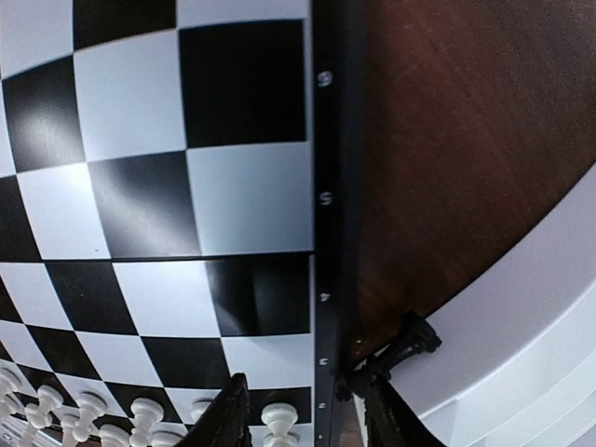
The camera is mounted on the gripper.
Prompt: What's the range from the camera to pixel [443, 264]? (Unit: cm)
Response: about 11.8 centimetres

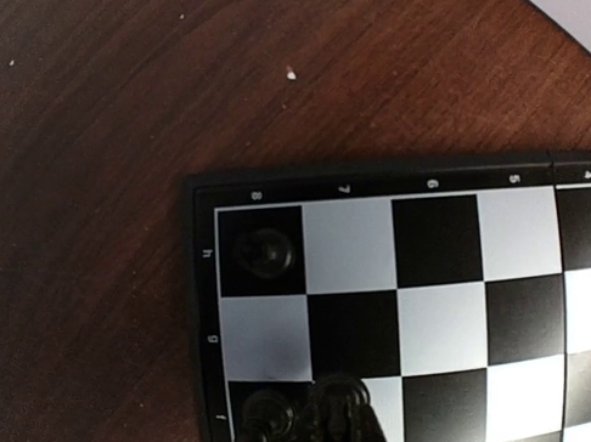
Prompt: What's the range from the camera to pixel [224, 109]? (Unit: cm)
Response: about 17.2 centimetres

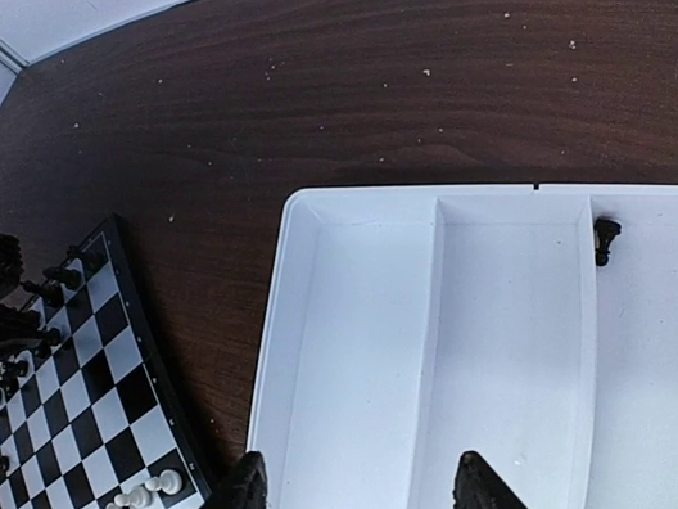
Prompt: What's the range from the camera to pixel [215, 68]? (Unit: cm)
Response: about 38.0 centimetres

